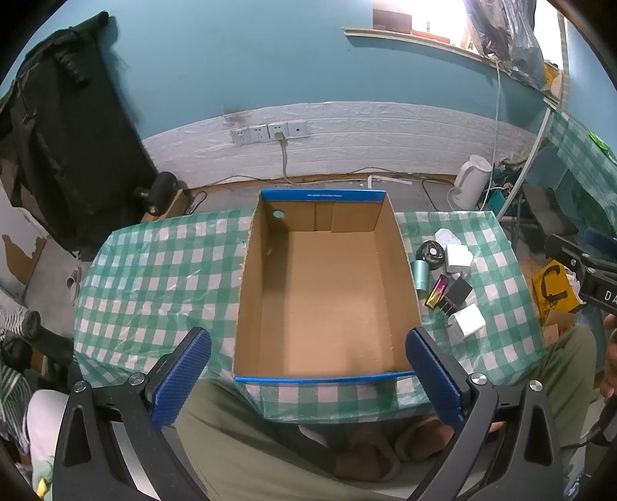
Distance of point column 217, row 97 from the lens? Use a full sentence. In camera coordinates, point column 217, row 97 has a depth of 76.9 cm.
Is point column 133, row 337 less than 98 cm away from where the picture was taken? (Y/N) Y
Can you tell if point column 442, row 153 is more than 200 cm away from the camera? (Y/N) N
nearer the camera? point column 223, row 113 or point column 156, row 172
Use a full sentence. Of point column 223, row 113 and point column 156, row 172, the shallower in depth is point column 223, row 113.
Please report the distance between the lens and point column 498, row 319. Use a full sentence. The range from the camera to point column 498, row 319 is 35.6 cm.
